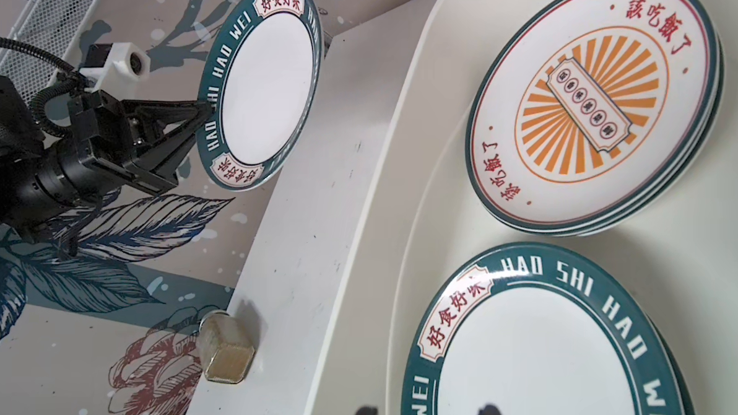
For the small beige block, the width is 7 cm.
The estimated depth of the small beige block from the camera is 53 cm.
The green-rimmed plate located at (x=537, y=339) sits 26 cm from the camera.
